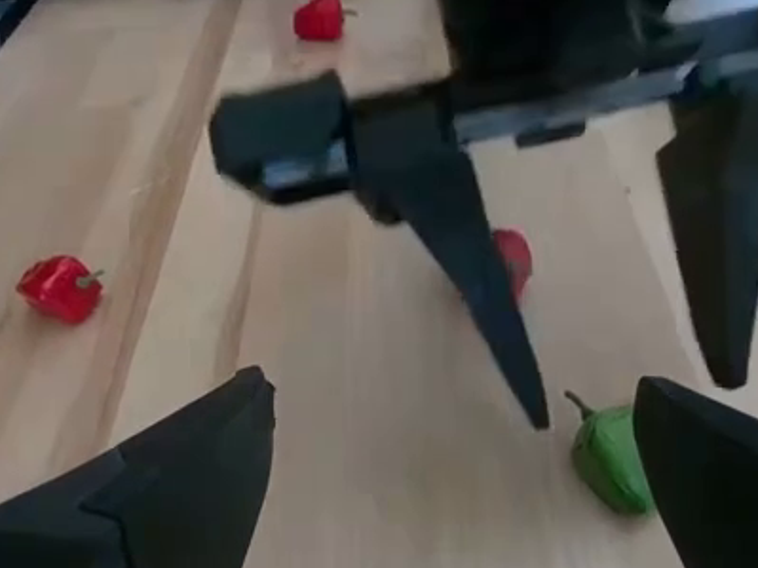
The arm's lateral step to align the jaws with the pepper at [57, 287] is 16.6 cm left.
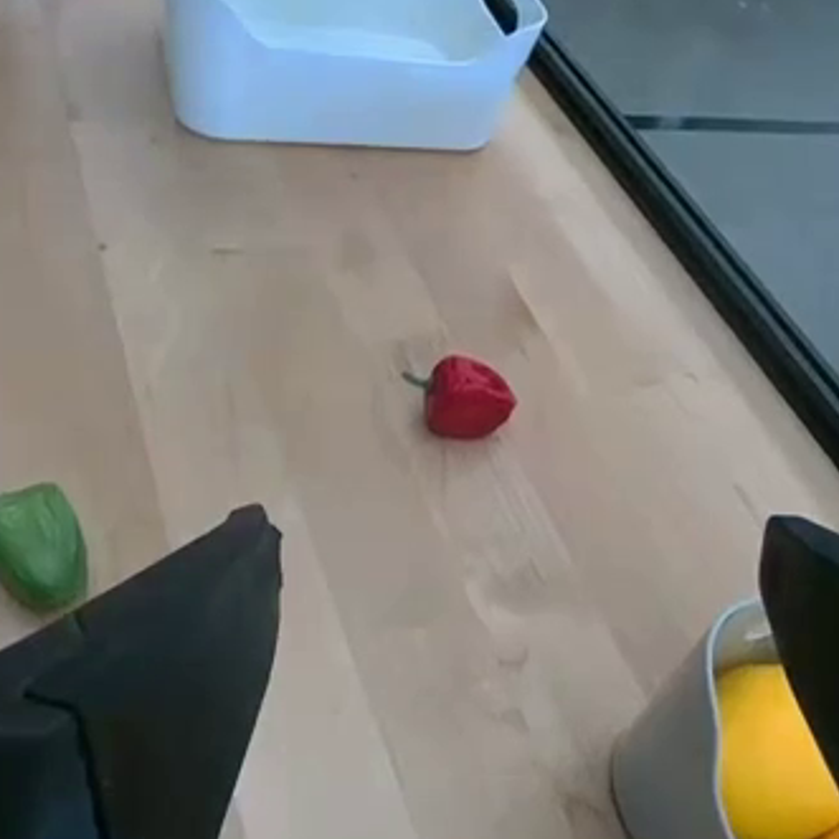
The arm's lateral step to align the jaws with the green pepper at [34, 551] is 13.3 cm left.
